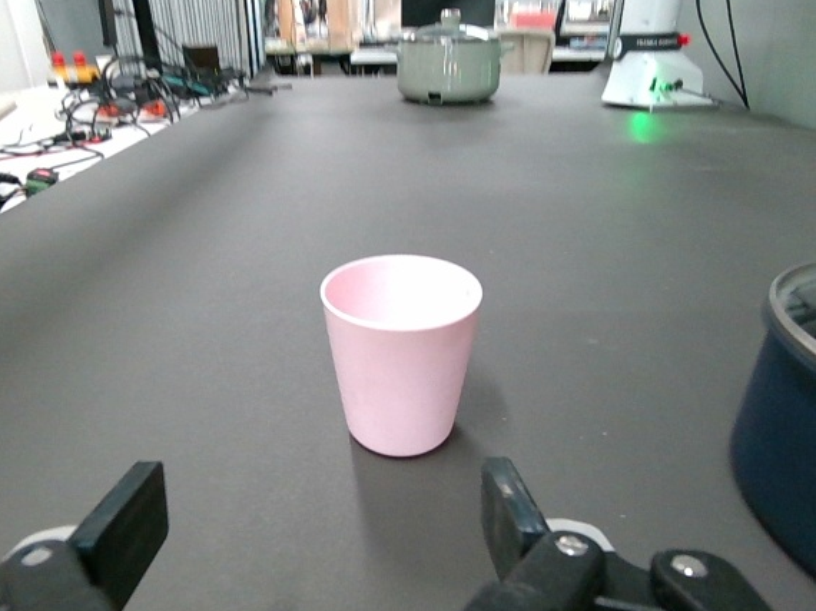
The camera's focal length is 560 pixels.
To face the pink cup head-on, the hand should translate 0.031 meters right and 0.038 meters up.
Moving straight along its axis, the tool tip reaches the level of the pink cup after 0.138 meters.
